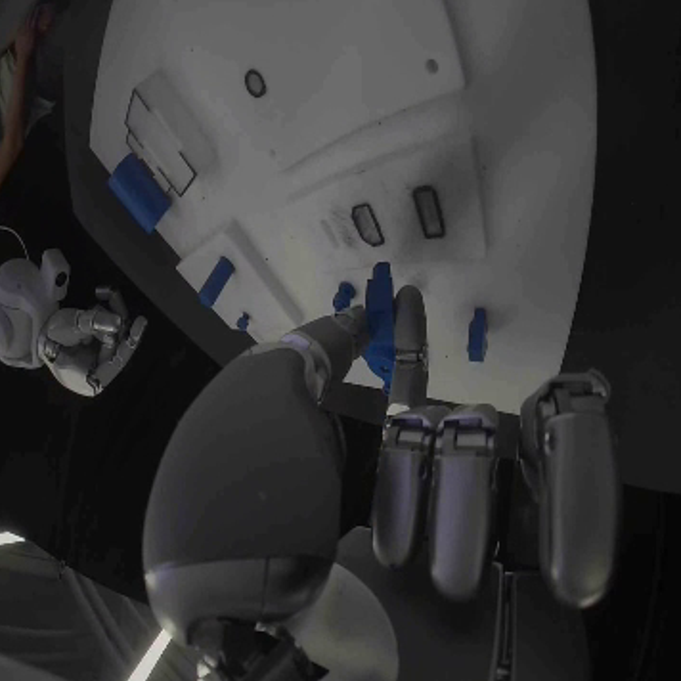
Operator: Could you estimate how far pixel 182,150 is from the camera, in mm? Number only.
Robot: 138
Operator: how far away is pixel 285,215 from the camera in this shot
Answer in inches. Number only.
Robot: 6.4
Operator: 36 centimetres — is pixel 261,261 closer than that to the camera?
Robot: Yes.
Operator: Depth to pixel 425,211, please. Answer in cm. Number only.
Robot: 11.8
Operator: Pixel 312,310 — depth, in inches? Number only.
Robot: 9.9
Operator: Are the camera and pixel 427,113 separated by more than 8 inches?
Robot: No.
